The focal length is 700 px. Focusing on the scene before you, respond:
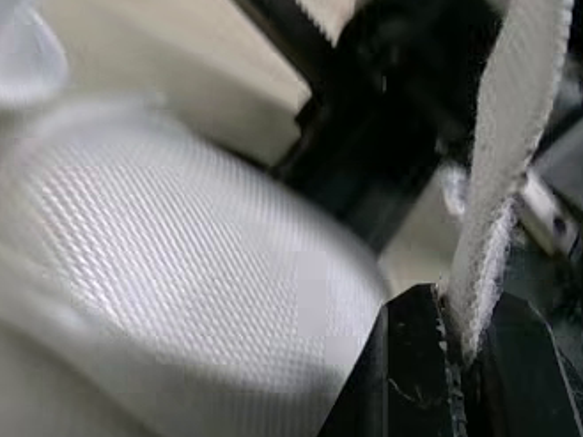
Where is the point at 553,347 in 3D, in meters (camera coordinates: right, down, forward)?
(0.027, 0.013, 0.069)

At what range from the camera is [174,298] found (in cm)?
8.9

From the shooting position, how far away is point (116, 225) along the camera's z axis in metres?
0.09

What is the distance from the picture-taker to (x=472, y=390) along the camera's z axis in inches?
2.81

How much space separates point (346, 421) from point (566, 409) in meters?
0.02

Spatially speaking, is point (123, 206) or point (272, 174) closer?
point (123, 206)

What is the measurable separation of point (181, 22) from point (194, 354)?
222mm

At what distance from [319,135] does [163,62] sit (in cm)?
9.3

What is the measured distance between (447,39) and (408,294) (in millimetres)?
108

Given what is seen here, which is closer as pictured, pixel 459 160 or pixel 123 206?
pixel 123 206

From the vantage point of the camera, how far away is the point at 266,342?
93 mm

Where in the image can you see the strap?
[516,92]

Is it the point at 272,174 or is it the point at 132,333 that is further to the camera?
the point at 272,174

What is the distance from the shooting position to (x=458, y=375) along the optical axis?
2.76 inches

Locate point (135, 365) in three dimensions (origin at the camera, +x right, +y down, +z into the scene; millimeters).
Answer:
(-18, 17, 82)

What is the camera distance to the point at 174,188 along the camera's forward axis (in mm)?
107

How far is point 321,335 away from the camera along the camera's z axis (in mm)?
102

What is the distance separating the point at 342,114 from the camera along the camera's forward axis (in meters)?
0.19
